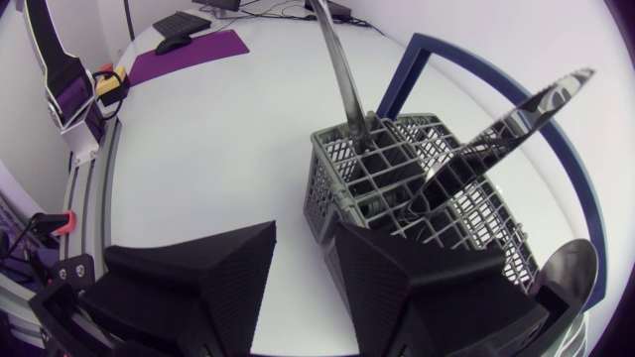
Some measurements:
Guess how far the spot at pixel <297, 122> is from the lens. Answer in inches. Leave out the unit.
14.2
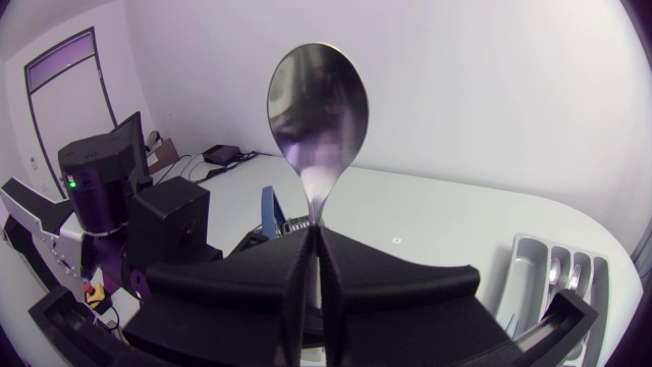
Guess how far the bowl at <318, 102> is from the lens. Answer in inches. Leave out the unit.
3.3
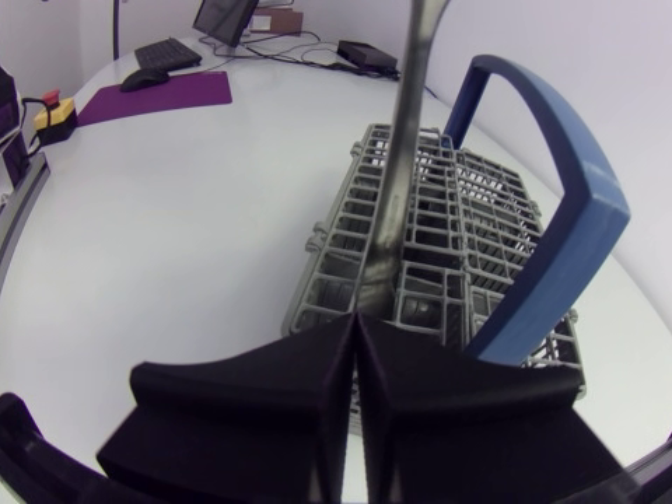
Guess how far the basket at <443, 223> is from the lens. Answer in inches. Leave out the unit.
6.8
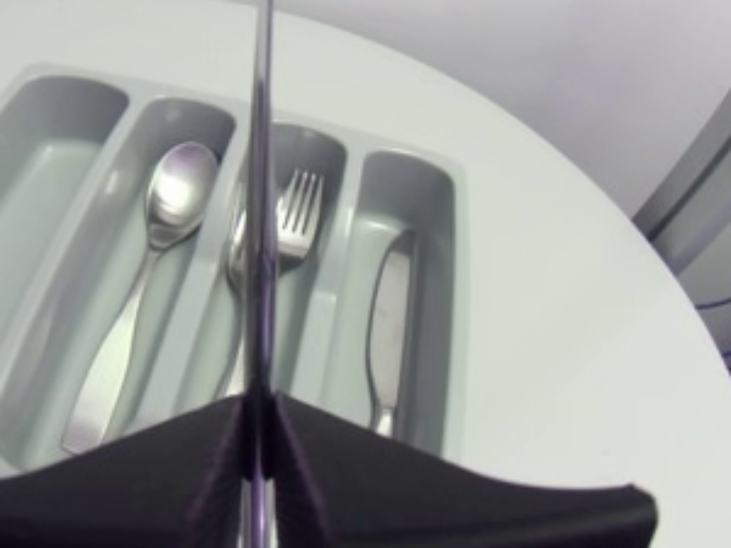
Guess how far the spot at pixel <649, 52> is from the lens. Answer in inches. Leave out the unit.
21.8
